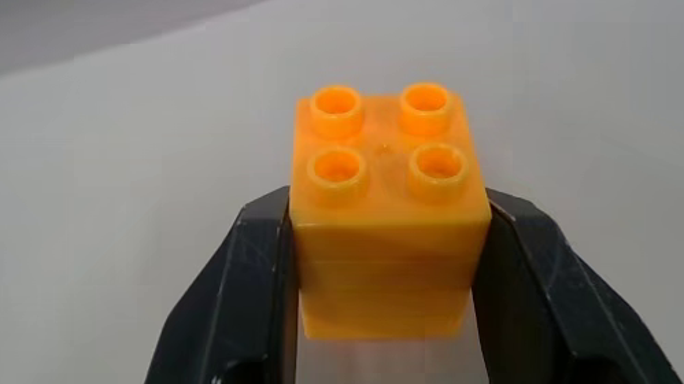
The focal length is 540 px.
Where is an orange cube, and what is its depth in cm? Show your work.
Position in the image: (389, 216)
Endpoints: (289, 214), (488, 208)
Apparent span = sqrt((488 - 289)**2 + (214 - 208)**2) = 199 px
True span ~ 2.9 cm
Distance from the camera = focal length * true span / apparent span = 540 * 2.9 / 199 = 7.9 cm
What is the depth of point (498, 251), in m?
0.079
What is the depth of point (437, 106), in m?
0.094
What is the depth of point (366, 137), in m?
0.092
